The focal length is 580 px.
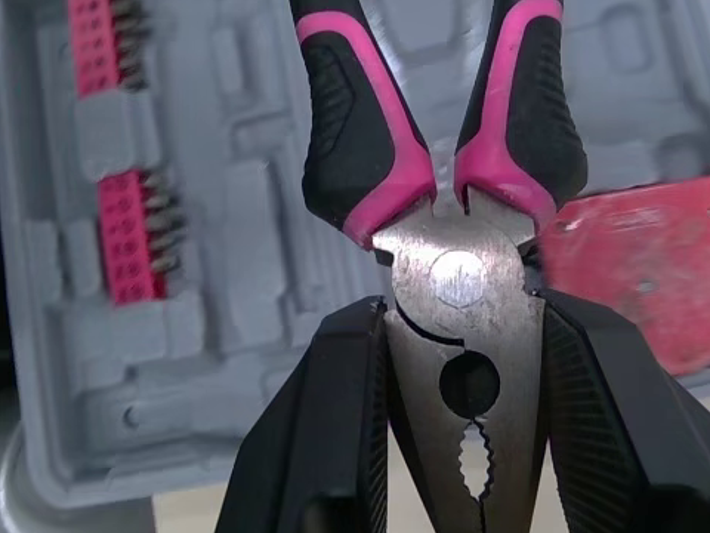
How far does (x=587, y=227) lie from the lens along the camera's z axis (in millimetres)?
172

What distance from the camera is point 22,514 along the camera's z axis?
27.3 cm

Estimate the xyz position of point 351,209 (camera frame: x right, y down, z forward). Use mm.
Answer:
(0, -9, 88)

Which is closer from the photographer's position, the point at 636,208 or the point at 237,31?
the point at 636,208

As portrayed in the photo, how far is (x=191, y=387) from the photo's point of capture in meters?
0.204

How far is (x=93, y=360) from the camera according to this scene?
0.696 ft

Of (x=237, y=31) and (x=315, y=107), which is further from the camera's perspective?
(x=237, y=31)

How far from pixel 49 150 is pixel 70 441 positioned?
105 mm

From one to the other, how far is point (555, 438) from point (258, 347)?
0.430 feet

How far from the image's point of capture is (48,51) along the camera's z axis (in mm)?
230

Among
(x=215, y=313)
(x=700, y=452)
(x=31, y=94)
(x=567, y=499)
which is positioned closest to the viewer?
(x=700, y=452)

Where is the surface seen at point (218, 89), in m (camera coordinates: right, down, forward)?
(-0.049, -0.064, 0.214)

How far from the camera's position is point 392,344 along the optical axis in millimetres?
86

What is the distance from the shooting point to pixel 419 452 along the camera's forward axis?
85 mm

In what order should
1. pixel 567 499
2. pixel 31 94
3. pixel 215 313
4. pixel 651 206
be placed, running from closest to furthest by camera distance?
pixel 567 499 → pixel 651 206 → pixel 215 313 → pixel 31 94

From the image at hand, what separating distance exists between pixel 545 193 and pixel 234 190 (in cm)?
13.4

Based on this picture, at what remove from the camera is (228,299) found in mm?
201

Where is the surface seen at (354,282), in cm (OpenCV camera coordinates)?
(0.0, 0.5, 18.8)

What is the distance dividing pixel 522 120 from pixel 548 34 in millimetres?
16

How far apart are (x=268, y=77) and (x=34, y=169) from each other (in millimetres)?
92

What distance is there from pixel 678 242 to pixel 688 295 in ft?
0.053

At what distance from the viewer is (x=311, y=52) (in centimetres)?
9.7

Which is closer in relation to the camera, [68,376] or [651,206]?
[651,206]
